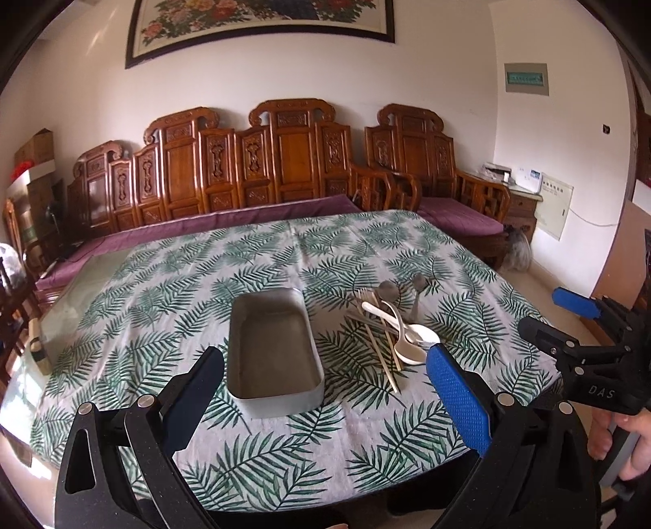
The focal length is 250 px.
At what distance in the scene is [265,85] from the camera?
3.831 ft

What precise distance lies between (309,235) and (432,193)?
1250 mm

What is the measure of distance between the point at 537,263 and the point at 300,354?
6.638 feet

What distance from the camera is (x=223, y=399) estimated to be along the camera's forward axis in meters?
0.30

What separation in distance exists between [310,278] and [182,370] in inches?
13.09

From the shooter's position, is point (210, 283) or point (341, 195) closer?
point (210, 283)

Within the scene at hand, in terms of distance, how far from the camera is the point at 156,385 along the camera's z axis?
0.31m

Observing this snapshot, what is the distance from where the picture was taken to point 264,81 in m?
1.15

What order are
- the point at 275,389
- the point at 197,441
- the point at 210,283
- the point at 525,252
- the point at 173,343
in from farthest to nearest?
the point at 525,252
the point at 210,283
the point at 173,343
the point at 275,389
the point at 197,441

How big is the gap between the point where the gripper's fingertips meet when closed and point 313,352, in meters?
0.26

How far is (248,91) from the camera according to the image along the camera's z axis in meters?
1.17

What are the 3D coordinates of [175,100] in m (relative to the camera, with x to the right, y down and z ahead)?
(-0.938, -1.105, 1.065)

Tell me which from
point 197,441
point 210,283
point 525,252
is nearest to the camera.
point 197,441

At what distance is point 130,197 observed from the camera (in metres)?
1.21

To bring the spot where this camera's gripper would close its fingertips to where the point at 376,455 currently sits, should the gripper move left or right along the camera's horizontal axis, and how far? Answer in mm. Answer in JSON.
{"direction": "right", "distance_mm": 62}

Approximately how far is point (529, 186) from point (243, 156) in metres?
2.04

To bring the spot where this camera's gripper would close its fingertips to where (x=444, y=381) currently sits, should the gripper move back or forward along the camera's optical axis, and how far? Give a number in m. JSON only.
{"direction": "back", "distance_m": 0.035}

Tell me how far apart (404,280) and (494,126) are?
6.877 ft

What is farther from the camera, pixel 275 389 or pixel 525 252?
pixel 525 252

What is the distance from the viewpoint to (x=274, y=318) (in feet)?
1.45

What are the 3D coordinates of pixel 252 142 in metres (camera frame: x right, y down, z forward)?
(-0.434, -0.801, 1.295)

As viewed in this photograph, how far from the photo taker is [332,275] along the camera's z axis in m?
0.57

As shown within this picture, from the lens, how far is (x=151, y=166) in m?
1.19

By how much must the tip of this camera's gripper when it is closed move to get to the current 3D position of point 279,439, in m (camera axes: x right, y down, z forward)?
(-0.057, 0.168, 0.131)

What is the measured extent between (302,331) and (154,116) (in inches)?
65.81

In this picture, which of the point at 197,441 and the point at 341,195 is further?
the point at 341,195

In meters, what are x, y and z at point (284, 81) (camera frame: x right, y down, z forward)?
(-0.249, -1.199, 1.178)
